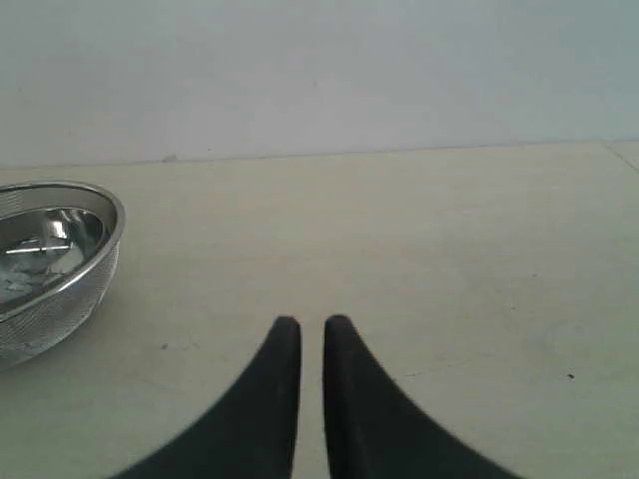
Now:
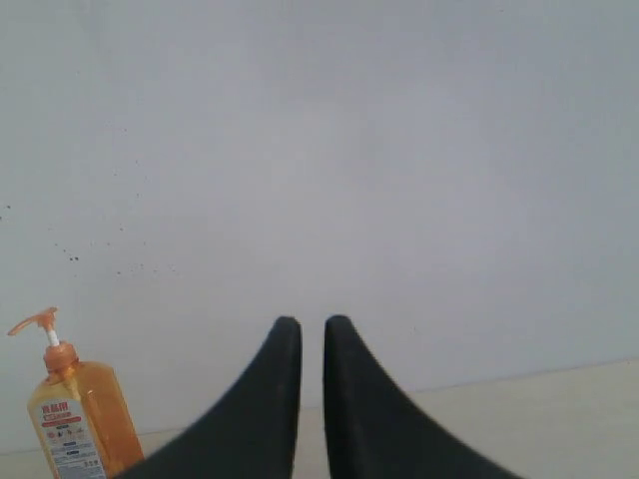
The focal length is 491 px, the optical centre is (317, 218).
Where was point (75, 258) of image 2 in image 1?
out of view
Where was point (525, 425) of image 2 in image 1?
[404, 186]
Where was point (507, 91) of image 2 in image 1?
out of view
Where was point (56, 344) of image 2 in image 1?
out of view
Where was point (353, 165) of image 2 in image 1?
out of view
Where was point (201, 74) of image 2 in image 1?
out of view
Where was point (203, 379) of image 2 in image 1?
[45, 104]
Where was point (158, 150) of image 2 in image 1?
out of view
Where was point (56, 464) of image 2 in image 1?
out of view
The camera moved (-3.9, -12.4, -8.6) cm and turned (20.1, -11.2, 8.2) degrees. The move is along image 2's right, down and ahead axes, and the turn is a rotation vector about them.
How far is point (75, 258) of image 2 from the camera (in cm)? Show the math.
In image 1: out of view, so can't triangulate
Estimated depth ≈ 77.8 cm
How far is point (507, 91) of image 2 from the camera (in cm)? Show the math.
In image 1: out of view, so can't triangulate
Estimated depth ≈ 65.3 cm
